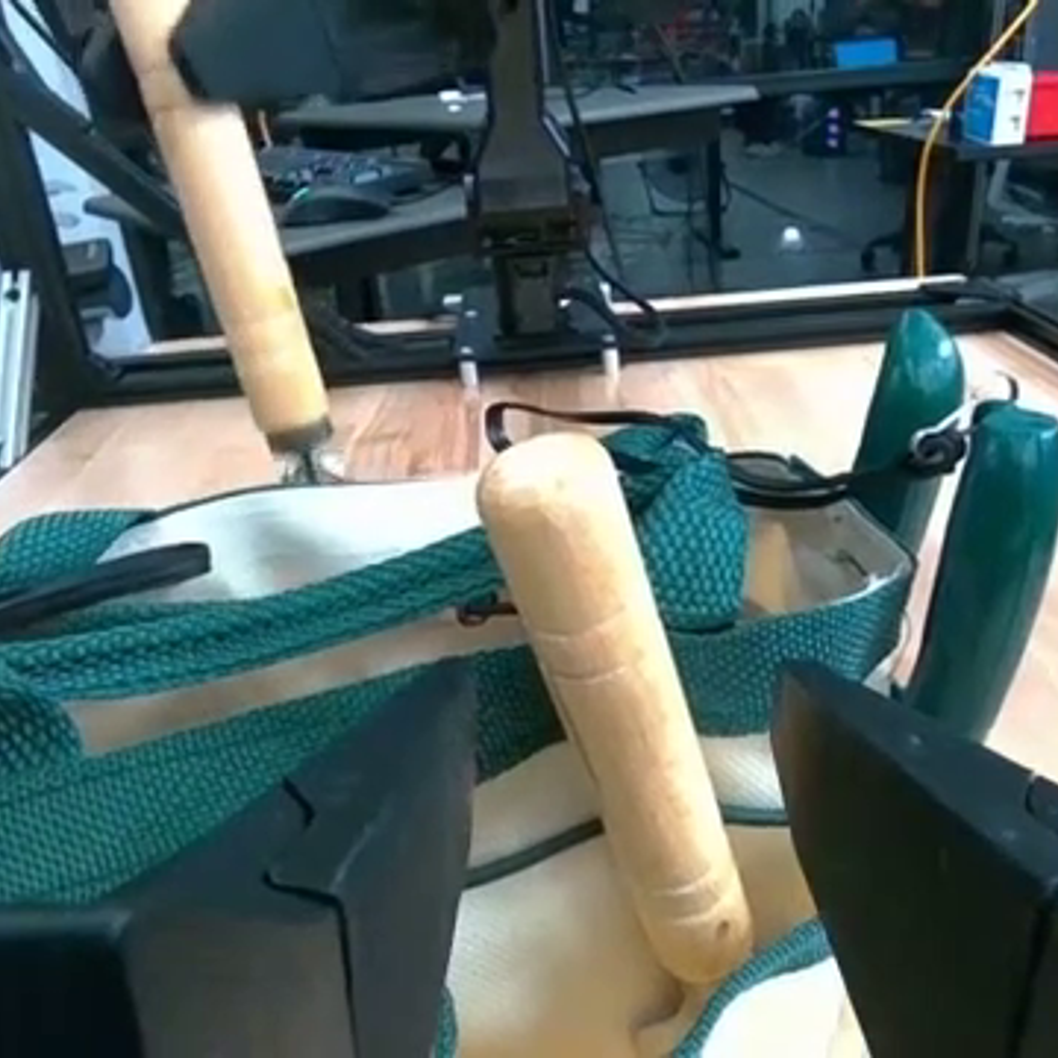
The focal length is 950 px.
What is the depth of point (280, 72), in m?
0.184
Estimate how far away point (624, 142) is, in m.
1.249
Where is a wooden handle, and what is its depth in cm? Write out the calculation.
Pixel: (201, 133)
Endpoints: (190, 232), (268, 205)
Size in the image = √((268 − 190)² + (232 − 205)²) = 83 px
Physical size ≈ 1.6 cm
Depth = focal length × physical size ÷ size in the image = 950 × 1.6 ÷ 83 = 18.3 cm
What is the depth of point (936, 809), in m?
0.070
